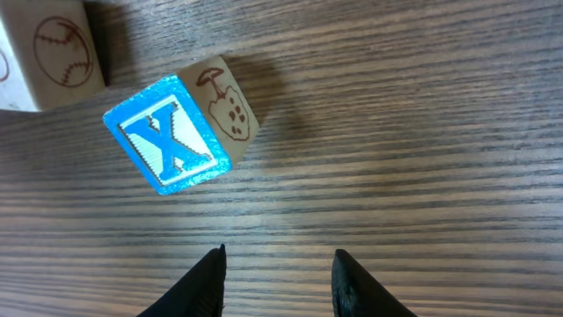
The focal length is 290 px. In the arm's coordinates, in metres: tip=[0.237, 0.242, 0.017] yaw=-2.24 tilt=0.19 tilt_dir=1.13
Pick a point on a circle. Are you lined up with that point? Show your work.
Circle: at (62, 44)
Going straight down, the gripper lands at: (291, 210)
Error right in the image ≈ -0.071 m
Error up in the image ≈ 0.065 m
Image right, in the arm's axes = (cos(yaw), sin(yaw)) = (cos(-2.24), sin(-2.24)) = (-0.620, -0.784)
Image up, in the arm's axes = (-sin(yaw), cos(yaw)) = (0.784, -0.620)
Move = error right · image right + error up · image up = -0.071 · (-0.620, -0.784) + 0.065 · (0.784, -0.620) = (0.095, 0.015) m
Goal = tip + move = (0.237, 0.242) + (0.095, 0.015) = (0.332, 0.257) m
Length of the move = √(0.095² + 0.015²) = 0.096 m
Lined up (within 0.02 m)? 0.096 ≥ 0.02, so no
